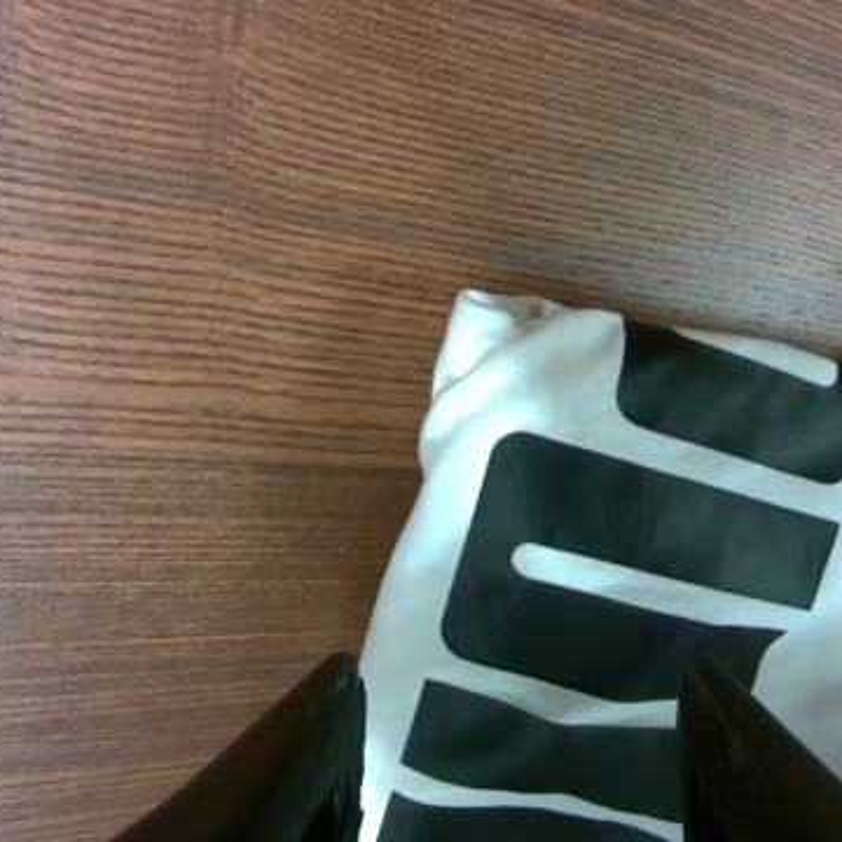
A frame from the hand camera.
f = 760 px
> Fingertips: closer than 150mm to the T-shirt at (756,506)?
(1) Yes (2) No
1
